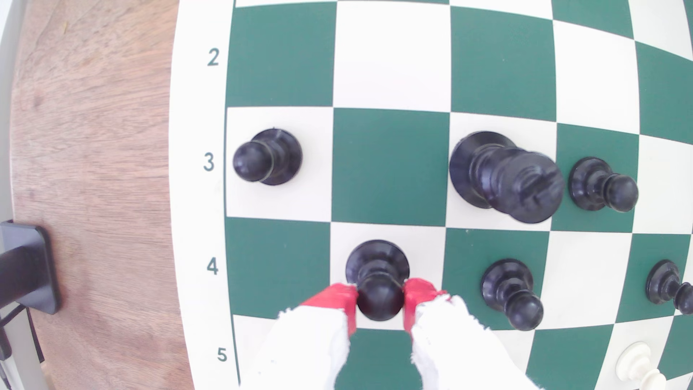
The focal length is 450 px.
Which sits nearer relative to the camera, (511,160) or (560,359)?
(511,160)

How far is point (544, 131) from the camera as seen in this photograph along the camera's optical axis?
0.138 m

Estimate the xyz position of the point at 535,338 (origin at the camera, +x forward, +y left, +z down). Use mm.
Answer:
(150, -65, 51)

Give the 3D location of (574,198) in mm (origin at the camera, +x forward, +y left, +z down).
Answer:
(138, -72, -2)

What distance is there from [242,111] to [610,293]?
0.152 m

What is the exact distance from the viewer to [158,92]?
146 mm

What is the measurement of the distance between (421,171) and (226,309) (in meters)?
0.087

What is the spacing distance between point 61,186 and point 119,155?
4.3 cm

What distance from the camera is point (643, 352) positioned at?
0.469ft

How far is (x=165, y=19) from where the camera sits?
0.142 metres

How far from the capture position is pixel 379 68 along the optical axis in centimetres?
13.9

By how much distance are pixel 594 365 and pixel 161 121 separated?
0.649 feet

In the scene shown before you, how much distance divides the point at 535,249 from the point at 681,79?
3.93 inches

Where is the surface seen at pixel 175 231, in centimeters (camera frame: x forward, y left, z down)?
(15.3, 7.0, 1.0)

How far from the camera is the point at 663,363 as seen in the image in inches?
5.84

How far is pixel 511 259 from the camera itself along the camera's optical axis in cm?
14.6

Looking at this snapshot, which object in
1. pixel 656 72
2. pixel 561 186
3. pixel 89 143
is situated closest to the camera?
pixel 561 186

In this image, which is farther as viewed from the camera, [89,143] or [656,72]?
[89,143]

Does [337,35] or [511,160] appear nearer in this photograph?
[511,160]

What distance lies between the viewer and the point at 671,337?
0.146 m

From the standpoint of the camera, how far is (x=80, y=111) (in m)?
0.150

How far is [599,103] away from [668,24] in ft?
0.196

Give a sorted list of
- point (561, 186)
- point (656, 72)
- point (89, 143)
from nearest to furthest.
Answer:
point (561, 186)
point (656, 72)
point (89, 143)
